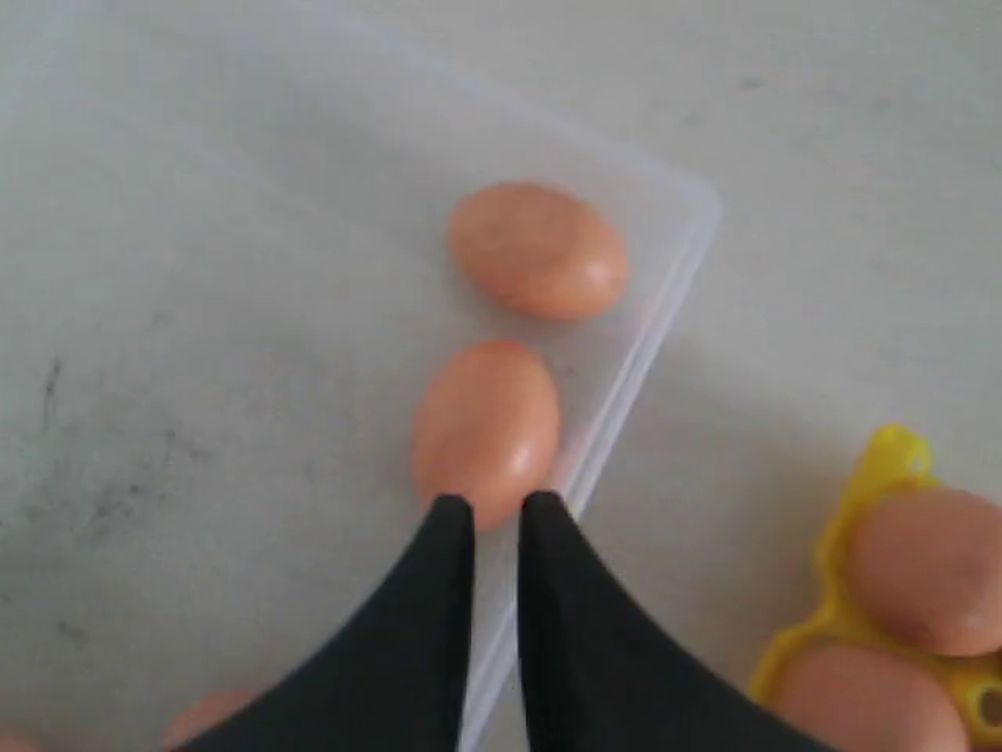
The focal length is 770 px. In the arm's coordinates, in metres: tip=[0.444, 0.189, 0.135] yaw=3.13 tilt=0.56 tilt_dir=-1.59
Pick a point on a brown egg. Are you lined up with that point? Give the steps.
Brown egg: pixel (537, 249)
Spot straight below the gripper: (486, 530)
Offset right in the picture: about 0.012 m
Offset up in the picture: about 0.078 m
Picture right, in the arm's axes = (cos(yaw), sin(yaw)) = (cos(3.13), sin(3.13)) = (-1.000, 0.012)
Picture up, in the arm's axes = (-sin(yaw), cos(yaw)) = (-0.012, -1.000)
Move = offset right * picture right + offset up * picture up = 0.012 * (-1.000, 0.012) + 0.078 * (-0.012, -1.000) = (-0.013, -0.078) m
Target = tip + move = (0.444, 0.189) + (-0.013, -0.078) = (0.431, 0.111) m
Length of the move = sqrt((-0.013)^2 + (-0.078)^2) = 0.079 m
Lined up (within 0.02 m)? 0.079 >= 0.02, so no
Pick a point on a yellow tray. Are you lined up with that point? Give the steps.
Yellow tray: pixel (896, 461)
Spot straight below the gripper: (486, 530)
Offset right in the picture: about 0.119 m
Offset up in the picture: about 0.021 m
Picture right, in the arm's axes = (cos(yaw), sin(yaw)) = (cos(3.13), sin(3.13)) = (-1.000, 0.012)
Picture up, in the arm's axes = (-sin(yaw), cos(yaw)) = (-0.012, -1.000)
Move = offset right * picture right + offset up * picture up = 0.119 * (-1.000, 0.012) + 0.021 * (-0.012, -1.000) = (-0.119, -0.020) m
Target = tip + move = (0.444, 0.189) + (-0.119, -0.020) = (0.325, 0.169) m
Length of the move = sqrt((-0.119)^2 + (-0.020)^2) = 0.121 m
Lined up (within 0.02 m)? 0.121 >= 0.02, so no
